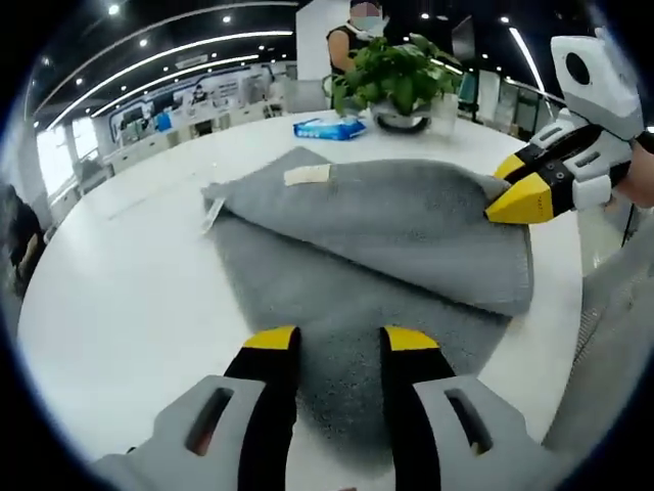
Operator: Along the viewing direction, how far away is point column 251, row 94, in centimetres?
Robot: Close to 255.3 centimetres.
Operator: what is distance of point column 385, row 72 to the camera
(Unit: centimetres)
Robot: Close to 41.8 centimetres.
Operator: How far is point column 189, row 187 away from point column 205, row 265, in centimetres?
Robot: Close to 23.9 centimetres.
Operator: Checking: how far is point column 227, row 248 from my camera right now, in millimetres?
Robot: 188 millimetres or so.
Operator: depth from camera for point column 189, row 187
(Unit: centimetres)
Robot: 32.4 centimetres.
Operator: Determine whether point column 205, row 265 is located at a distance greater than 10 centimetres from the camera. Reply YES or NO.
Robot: YES.
